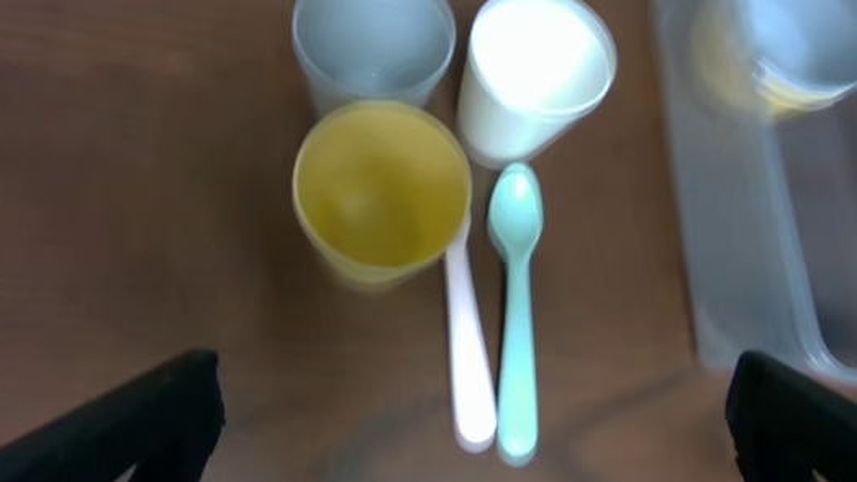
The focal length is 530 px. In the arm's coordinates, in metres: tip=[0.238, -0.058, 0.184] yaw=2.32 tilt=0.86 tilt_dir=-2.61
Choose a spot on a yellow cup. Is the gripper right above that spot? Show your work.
Yellow cup: pixel (382, 172)
Going straight down, the gripper lands at: (370, 393)
Gap right in the picture: about -0.005 m, ignoring height (the point only appears right of the landing spot because of the viewpoint)
Gap up in the picture: about 0.111 m
Picture right, in the arm's axes = (cos(yaw), sin(yaw)) = (cos(2.32), sin(2.32)) = (-0.681, 0.732)
Picture up, in the arm's axes = (-sin(yaw), cos(yaw)) = (-0.732, -0.681)
Move = gap right * picture right + gap up * picture up = -0.005 * (-0.681, 0.732) + 0.111 * (-0.732, -0.681) = (-0.078, -0.079) m
New position = tip + move = (0.238, -0.058) + (-0.078, -0.079) = (0.160, -0.137) m
Distance to move = sqrt((-0.078)^2 + (-0.079)^2) = 0.111 m
Lined up (within 0.02 m)? 0.111 >= 0.02, so no
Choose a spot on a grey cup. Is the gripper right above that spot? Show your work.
Grey cup: pixel (374, 25)
Going straight down, the gripper lands at: (370, 393)
Gap right in the picture: about -0.016 m
Gap up in the picture: about 0.191 m
Picture right, in the arm's axes = (cos(yaw), sin(yaw)) = (cos(2.32), sin(2.32)) = (-0.681, 0.732)
Picture up, in the arm's axes = (-sin(yaw), cos(yaw)) = (-0.732, -0.681)
Move = gap right * picture right + gap up * picture up = -0.016 * (-0.681, 0.732) + 0.191 * (-0.732, -0.681) = (-0.129, -0.142) m
New position = tip + move = (0.238, -0.058) + (-0.129, -0.142) = (0.109, -0.200) m
Distance to move = sqrt((-0.129)^2 + (-0.142)^2) = 0.192 m
Lined up (within 0.02 m)? 0.192 >= 0.02, so no
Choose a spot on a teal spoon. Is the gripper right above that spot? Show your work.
Teal spoon: pixel (516, 209)
Going straight down, the gripper lands at: (370, 393)
Gap right in the picture: about 0.079 m
Gap up in the picture: about 0.105 m
Picture right, in the arm's axes = (cos(yaw), sin(yaw)) = (cos(2.32), sin(2.32)) = (-0.681, 0.732)
Picture up, in the arm's axes = (-sin(yaw), cos(yaw)) = (-0.732, -0.681)
Move = gap right * picture right + gap up * picture up = 0.079 * (-0.681, 0.732) + 0.105 * (-0.732, -0.681) = (-0.131, -0.014) m
New position = tip + move = (0.238, -0.058) + (-0.131, -0.014) = (0.107, -0.072) m
Distance to move = sqrt((-0.131)^2 + (-0.014)^2) = 0.132 m
Lined up (within 0.02 m)? 0.132 >= 0.02, so no
